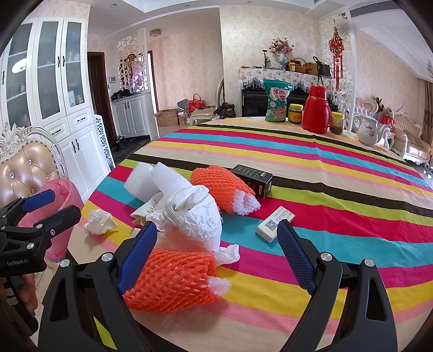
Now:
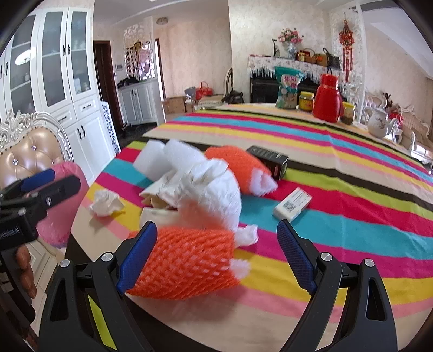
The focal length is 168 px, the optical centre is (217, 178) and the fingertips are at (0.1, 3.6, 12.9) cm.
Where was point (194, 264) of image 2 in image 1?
[177, 282]
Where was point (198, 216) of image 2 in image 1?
[181, 239]
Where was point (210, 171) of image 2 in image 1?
[191, 198]
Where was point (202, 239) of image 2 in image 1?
[183, 261]
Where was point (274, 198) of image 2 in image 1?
[257, 217]
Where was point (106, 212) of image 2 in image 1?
[100, 231]
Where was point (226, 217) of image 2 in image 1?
[206, 240]
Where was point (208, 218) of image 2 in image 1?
[190, 241]
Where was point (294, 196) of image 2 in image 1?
[277, 215]
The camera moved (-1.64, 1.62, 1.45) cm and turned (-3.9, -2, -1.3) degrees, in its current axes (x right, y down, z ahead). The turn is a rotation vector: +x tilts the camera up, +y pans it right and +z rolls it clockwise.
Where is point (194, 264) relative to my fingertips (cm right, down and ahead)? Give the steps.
In image 1: (177, 282)
Lens distortion: too large to triangulate
Depth by eye ≈ 12.0 cm
Right of the camera ≈ -1.8 cm
Down from the camera ≈ 6.8 cm
Offset = (right, down, depth) - fingertips = (-1.8, 6.8, 12.0) - (0.1, 3.6, 12.9) = (-1.9, 3.2, -0.9) cm
Would closing now pinch that exact spot? no
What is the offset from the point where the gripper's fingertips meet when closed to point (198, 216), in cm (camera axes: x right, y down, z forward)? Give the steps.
In image 1: (181, 239)
Lens distortion: too large to triangulate
Depth by eye ≈ 16.3 cm
Right of the camera = (x - centre x) × depth / focal length = (198 - 217) × 16.3 / 168 = -1.8 cm
Down from the camera = (y - centre y) × depth / focal length = (216 - 178) × 16.3 / 168 = 3.7 cm
Offset = (right, down, depth) - fingertips = (-1.8, 3.7, 16.3) - (0.1, 3.6, 12.9) = (-1.9, 0.1, 3.4) cm
Would closing now pinch that exact spot? no
